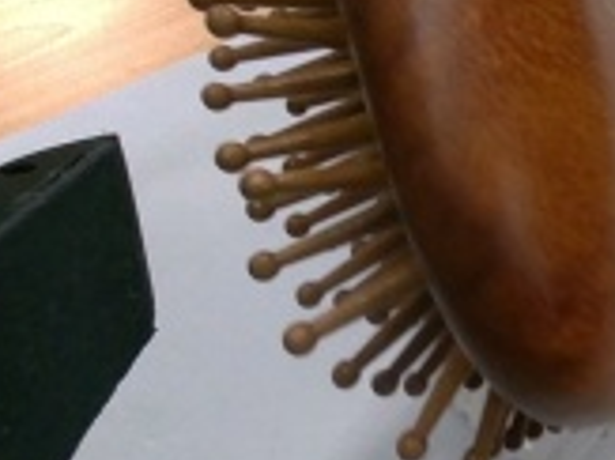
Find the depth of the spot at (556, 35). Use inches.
~2.6 in
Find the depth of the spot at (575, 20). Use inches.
~2.7 in
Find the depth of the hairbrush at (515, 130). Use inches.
~2.4 in
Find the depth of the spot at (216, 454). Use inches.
~9.3 in
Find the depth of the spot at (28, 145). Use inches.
~11.8 in
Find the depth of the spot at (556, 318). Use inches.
~2.3 in
